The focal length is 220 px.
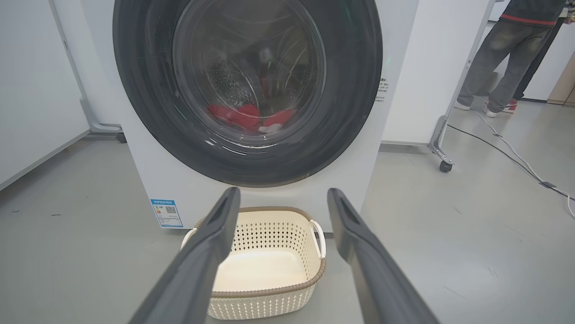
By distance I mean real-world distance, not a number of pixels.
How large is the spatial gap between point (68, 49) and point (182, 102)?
0.978 meters

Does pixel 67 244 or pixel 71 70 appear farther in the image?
pixel 71 70

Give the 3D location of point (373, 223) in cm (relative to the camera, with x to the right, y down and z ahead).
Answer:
(28.9, 17.4, 75.0)

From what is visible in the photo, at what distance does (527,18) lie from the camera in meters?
1.507

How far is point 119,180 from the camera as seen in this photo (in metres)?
0.889

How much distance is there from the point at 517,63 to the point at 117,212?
296.9 centimetres

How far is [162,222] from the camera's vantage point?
64.3 cm

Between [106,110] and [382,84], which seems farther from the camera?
[106,110]

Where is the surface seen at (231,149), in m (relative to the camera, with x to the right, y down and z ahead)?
(-0.129, -0.054, 0.499)

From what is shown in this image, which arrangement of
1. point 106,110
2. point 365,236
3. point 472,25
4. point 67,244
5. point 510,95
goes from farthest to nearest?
point 510,95 → point 106,110 → point 472,25 → point 67,244 → point 365,236

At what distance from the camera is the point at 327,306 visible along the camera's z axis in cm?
51.2

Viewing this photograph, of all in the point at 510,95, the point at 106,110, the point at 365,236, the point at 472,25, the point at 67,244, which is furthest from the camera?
the point at 510,95

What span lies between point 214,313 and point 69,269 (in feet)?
1.463

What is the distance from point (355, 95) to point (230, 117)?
0.292 meters

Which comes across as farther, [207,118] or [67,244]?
[67,244]

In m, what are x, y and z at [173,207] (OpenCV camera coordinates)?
(-0.321, 0.095, 0.607)

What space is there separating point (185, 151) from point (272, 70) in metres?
0.260

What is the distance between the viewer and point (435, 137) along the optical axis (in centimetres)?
114.5

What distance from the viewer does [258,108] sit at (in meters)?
0.534

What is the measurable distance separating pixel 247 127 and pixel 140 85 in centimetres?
22.8

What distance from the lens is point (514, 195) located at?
36.79 inches

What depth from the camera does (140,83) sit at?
0.413 metres

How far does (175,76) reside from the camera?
43.1 cm
